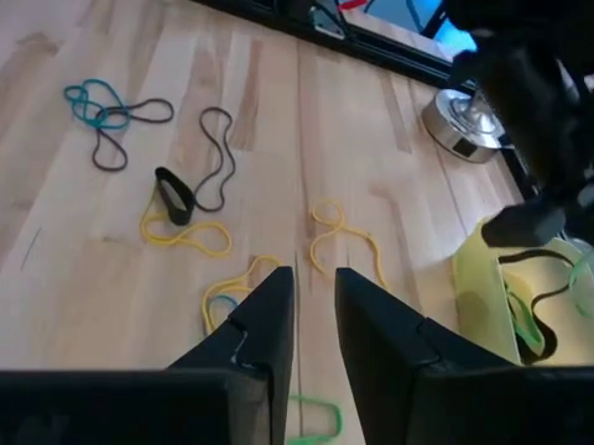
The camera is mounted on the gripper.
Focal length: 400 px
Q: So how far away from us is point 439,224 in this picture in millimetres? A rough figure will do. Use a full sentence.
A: Relative to the camera, point 439,224 sits at a depth of 483 mm.
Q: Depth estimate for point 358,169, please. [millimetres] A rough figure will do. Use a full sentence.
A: Point 358,169 appears at a camera distance of 485 mm.
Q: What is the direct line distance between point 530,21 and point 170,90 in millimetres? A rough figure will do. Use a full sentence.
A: The segment joining point 530,21 and point 170,90 has a length of 344 mm.
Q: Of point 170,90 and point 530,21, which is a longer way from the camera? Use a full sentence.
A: Of point 170,90 and point 530,21, the one sitting further away is point 170,90.
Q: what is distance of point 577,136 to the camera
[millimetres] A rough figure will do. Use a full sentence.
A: The camera's distance to point 577,136 comes out to 302 mm.
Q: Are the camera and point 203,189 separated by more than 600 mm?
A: No
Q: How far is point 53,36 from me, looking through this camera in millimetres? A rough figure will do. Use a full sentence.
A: The camera is separated from point 53,36 by 421 mm.
